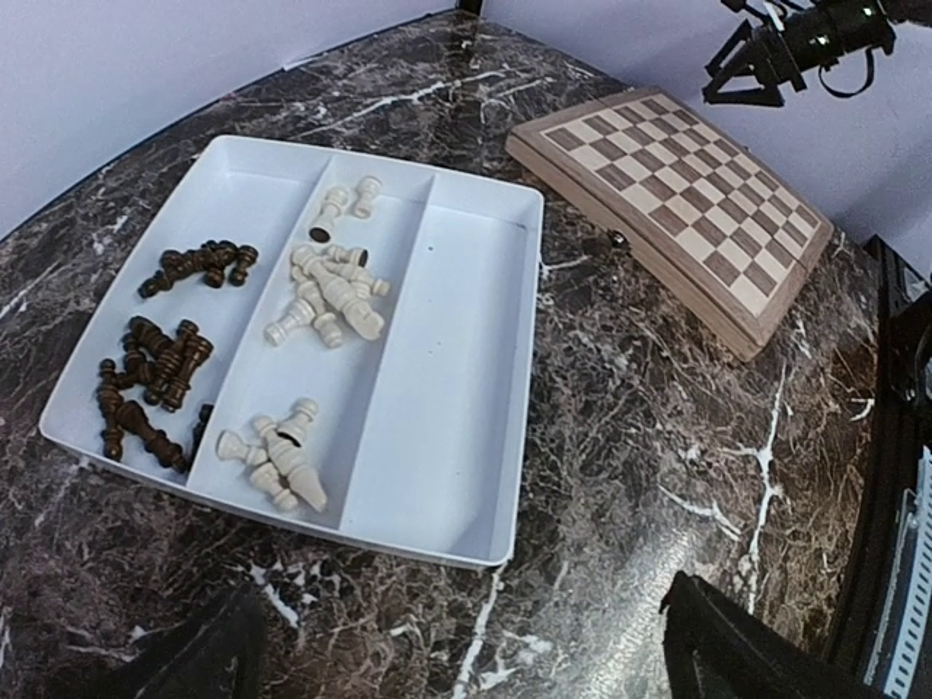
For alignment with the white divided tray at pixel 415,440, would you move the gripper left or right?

left

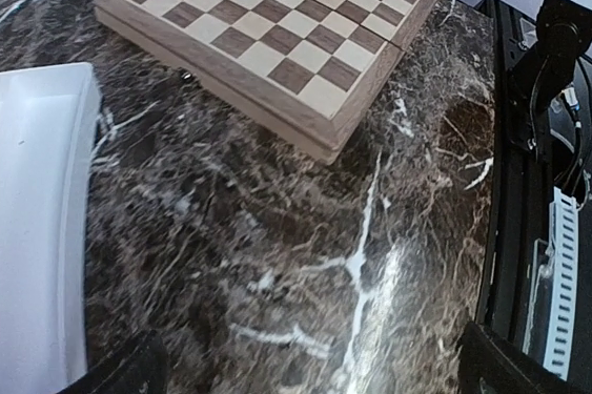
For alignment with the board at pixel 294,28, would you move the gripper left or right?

left

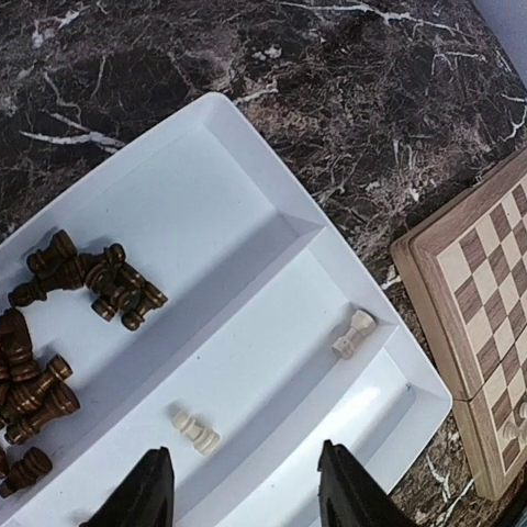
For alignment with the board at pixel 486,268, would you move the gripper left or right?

right

